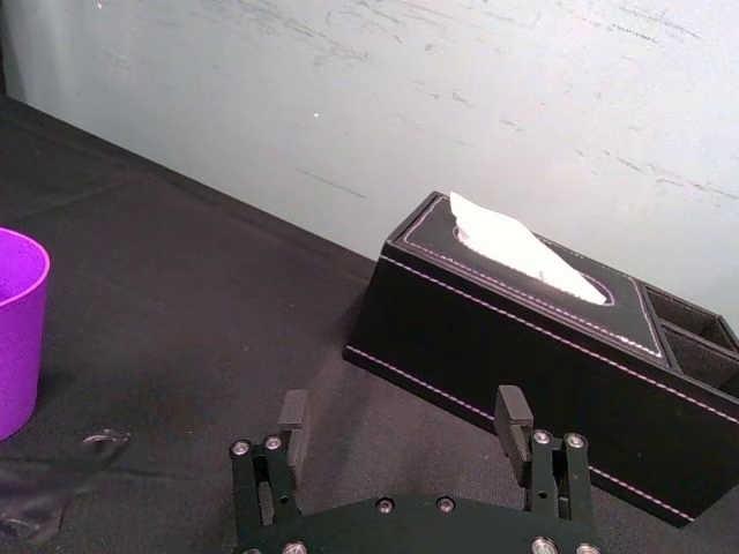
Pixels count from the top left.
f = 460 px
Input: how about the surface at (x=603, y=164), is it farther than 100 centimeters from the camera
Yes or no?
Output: No.
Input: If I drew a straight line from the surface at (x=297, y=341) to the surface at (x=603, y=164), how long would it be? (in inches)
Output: 18.1 inches.
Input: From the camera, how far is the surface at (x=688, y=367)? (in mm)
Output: 291 millimeters.
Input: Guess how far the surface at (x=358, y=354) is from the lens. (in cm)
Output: 30.6 centimeters.
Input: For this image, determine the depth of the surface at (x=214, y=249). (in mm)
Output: 372 millimeters.
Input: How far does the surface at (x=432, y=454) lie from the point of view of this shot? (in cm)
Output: 26.8 centimeters.
